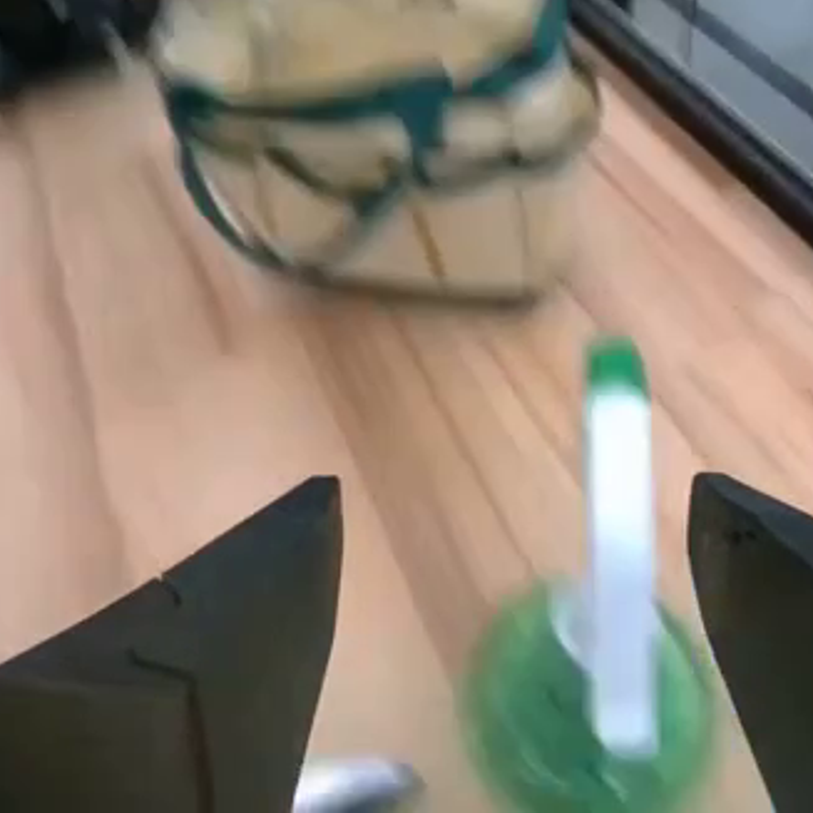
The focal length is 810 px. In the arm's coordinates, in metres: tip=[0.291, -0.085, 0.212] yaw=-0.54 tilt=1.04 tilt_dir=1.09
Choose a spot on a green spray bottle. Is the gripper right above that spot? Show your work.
Green spray bottle: pixel (600, 642)
Spot straight below the gripper: (528, 786)
Error right in the image: about 0.017 m
Error up in the image: about 0.011 m
Image right, in the arm's axes = (cos(yaw), sin(yaw)) = (cos(-0.54), sin(-0.54)) = (0.858, -0.514)
Image up, in the arm's axes = (-sin(yaw), cos(yaw)) = (0.514, 0.858)
Move = error right * image right + error up * image up = 0.017 * (0.858, -0.514) + 0.011 * (0.514, 0.858) = (0.020, 0.001) m
Target = tip + move = (0.291, -0.085) + (0.020, 0.001) = (0.311, -0.084) m
Length of the move = sqrt(0.020^2 + 0.001^2) = 0.02002 m
Lined up (within 0.02 m)? 0.02002 >= 0.02, so no
